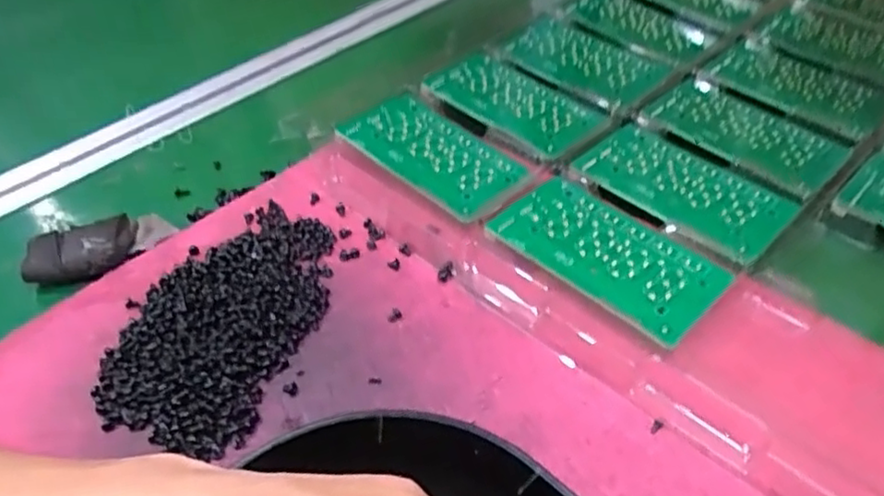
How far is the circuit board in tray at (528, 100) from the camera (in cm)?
42.2
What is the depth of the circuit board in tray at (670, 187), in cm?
35.8
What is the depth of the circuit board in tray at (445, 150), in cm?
37.9
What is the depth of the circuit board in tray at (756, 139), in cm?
39.7
